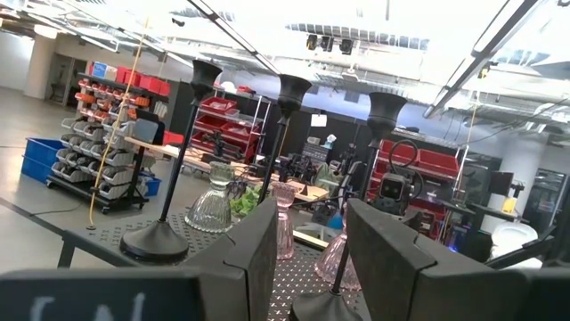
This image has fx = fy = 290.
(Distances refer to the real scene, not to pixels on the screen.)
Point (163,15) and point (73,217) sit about 10 ft from each other.
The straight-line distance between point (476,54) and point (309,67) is 8 ft.
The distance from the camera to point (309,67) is 15 ft.
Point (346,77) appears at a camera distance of 15 ft.
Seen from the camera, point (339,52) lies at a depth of 13 ft.
